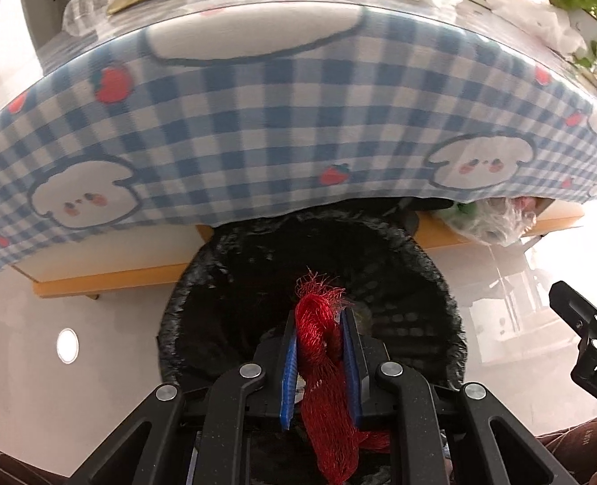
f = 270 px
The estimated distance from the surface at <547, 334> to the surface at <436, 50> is 30.1 inches.
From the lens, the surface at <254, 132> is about 5.9 inches away.
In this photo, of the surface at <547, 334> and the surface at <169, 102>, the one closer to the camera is the surface at <169, 102>.
